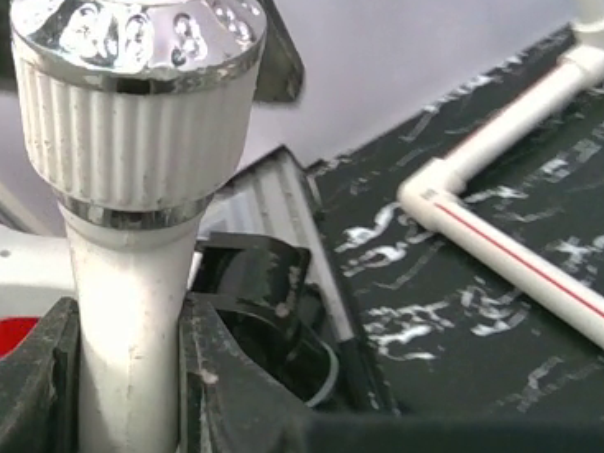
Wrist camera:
1. Of the spot at (376, 81) and the spot seen at (135, 140), which one is farther from the camera?
The spot at (376, 81).
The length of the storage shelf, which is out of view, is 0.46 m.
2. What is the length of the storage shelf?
The storage shelf is 0.46 m long.
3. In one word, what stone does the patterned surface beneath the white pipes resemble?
Marble
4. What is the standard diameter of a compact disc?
A standard compact disc has a diameter of 12 centimetres.
5. Is the spot at (344, 351) nearer the camera than the spot at (171, 313), or is it the reverse?
The spot at (171, 313).
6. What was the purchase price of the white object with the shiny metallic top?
The price of that object cannot be determined from the photo.
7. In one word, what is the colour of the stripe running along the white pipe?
Red
